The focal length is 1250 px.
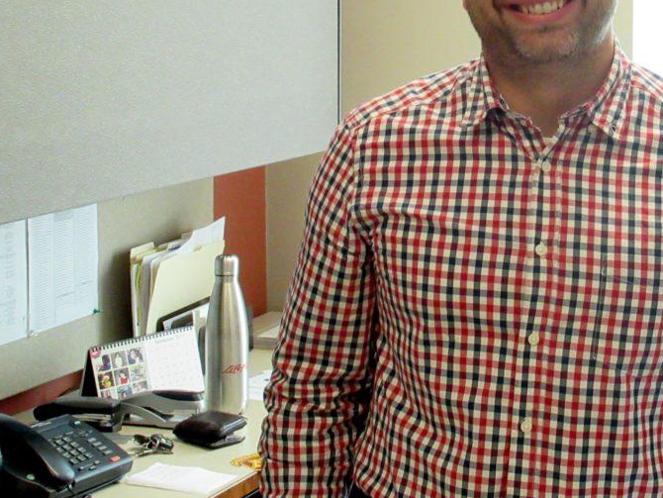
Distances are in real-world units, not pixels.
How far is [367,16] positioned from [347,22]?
0.06 meters

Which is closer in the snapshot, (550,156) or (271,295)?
(550,156)

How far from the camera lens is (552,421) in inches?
58.4

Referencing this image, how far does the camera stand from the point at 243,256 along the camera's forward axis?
3.11m

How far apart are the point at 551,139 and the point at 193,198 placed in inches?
55.7

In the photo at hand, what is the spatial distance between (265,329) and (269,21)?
859 mm

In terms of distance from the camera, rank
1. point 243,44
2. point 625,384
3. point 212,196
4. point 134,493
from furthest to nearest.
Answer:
1. point 212,196
2. point 243,44
3. point 134,493
4. point 625,384

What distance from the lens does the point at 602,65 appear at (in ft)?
5.10

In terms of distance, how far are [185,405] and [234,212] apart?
2.58ft

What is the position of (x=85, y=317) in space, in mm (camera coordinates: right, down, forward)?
(-485, 134, 2501)

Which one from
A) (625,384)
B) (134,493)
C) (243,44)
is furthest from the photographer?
(243,44)

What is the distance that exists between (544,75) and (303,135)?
3.58 ft

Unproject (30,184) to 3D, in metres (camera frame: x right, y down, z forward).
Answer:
(-0.44, -0.10, 1.86)

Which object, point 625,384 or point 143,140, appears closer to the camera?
point 625,384

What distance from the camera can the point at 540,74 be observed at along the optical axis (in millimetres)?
1540

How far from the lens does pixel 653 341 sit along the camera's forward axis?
4.82 feet

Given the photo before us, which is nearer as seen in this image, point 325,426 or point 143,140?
point 325,426

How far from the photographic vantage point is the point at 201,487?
200 centimetres

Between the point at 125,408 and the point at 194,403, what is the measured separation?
13 centimetres

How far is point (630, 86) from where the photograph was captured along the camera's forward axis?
155 centimetres

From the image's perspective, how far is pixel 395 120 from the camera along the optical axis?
5.24 feet

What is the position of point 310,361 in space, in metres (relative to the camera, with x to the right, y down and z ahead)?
(-0.03, 0.14, 1.59)

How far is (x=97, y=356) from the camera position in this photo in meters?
2.40
